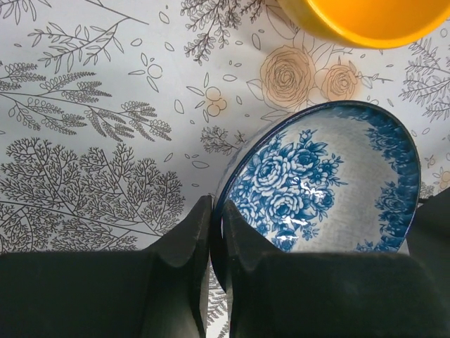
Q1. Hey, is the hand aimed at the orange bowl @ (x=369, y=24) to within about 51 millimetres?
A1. no

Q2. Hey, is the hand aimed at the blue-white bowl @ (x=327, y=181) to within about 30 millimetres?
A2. no

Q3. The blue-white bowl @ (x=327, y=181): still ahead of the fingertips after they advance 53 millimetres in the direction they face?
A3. no

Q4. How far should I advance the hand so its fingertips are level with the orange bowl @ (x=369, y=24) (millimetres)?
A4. 69 millimetres

